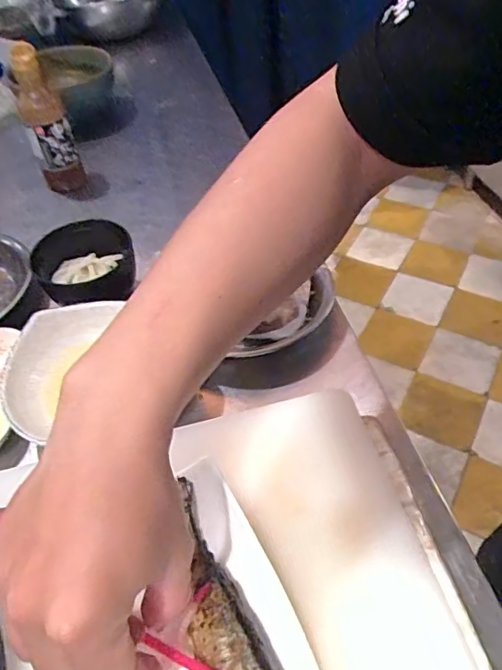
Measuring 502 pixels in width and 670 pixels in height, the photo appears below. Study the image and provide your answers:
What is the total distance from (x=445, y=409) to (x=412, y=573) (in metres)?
1.081

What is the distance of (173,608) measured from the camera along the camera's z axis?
24.2 cm

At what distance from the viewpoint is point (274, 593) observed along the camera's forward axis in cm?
29.2

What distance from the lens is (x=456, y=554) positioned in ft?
1.133

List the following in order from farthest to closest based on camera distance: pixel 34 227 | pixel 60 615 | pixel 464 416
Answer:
1. pixel 464 416
2. pixel 34 227
3. pixel 60 615

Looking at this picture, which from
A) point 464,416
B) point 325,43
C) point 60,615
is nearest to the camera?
point 60,615

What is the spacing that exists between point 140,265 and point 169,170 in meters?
0.188

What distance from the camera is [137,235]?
1.997ft

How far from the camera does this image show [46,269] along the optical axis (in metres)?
0.525

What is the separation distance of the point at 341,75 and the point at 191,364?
0.188 m

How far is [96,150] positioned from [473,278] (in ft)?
4.159

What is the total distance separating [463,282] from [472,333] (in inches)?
8.31

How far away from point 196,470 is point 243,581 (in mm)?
73

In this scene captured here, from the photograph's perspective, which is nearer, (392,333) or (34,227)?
(34,227)

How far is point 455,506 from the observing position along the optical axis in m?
1.152

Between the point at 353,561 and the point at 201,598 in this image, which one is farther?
the point at 353,561

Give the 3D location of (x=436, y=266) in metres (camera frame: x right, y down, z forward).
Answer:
(0.629, -0.233, 1.749)

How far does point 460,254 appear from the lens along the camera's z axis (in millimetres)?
1748

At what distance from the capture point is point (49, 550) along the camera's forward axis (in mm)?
203

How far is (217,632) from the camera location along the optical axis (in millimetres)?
261

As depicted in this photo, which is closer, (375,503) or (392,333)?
(375,503)

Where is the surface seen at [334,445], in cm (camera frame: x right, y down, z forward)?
(6.1, 8.0, 37.0)

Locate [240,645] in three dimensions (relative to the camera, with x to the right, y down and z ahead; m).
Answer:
(-0.005, 0.157, 0.254)
